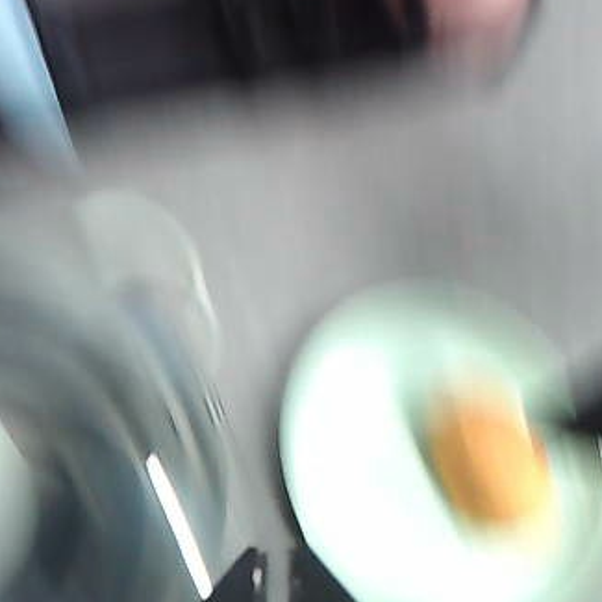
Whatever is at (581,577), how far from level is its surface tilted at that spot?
1 degree
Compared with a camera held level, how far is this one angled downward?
59 degrees
